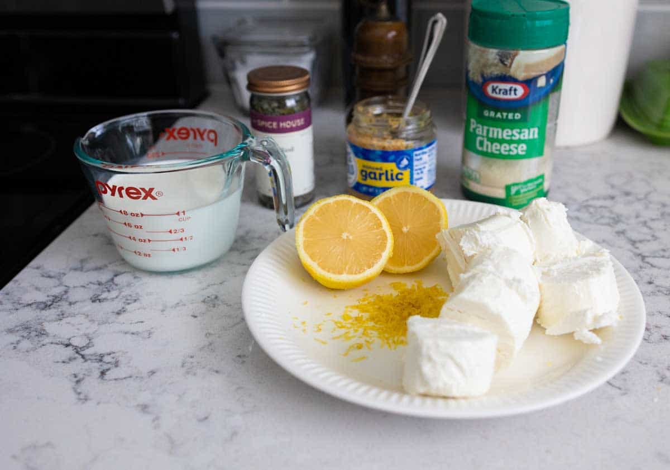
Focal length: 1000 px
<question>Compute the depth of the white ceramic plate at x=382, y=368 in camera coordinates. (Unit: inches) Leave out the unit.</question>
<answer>22.5</answer>
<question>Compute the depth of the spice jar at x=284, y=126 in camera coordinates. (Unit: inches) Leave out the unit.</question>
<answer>27.9</answer>
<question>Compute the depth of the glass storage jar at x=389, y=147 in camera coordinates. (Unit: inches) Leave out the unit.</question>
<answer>27.3</answer>
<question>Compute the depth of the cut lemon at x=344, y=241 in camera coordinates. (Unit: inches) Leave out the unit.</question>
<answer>24.9</answer>
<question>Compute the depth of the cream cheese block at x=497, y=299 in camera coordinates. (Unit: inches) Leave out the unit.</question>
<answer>21.7</answer>
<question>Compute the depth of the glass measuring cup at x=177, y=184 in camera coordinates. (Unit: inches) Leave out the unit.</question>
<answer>25.7</answer>
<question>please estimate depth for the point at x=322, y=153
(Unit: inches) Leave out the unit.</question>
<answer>33.3</answer>
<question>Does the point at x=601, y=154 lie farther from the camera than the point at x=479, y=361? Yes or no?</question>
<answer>yes</answer>
